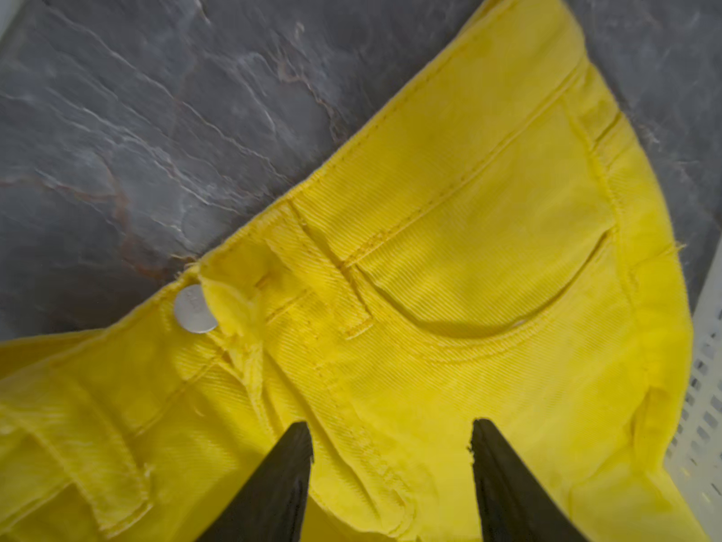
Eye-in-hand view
The silver button seen at (195, 309) is how far from the camera?
(a) 4.1 centimetres
(b) 11.3 centimetres
(c) 6.8 centimetres
(d) 2.5 centimetres
b
Taking depth into account, what's the distance between the surface at (188, 331) and the silver button seen at (195, 309)?
1.1 centimetres
Give the depth of the surface at (245, 243) relative to the camera.
(a) 11.3 centimetres
(b) 16.8 centimetres
a
Is the surface at (104, 259) nearer the camera than the surface at (574, 400), or is it the reverse?
(a) the surface at (104, 259)
(b) the surface at (574, 400)
a
Camera-to-surface at (680, 167) range?
(a) 56.2 centimetres
(b) 118.5 centimetres
(c) 12.6 centimetres
(d) 26.6 centimetres
c
Say the depth of the surface at (188, 331).
(a) 3.5 centimetres
(b) 11.8 centimetres
(c) 6.4 centimetres
(d) 21.9 centimetres
b
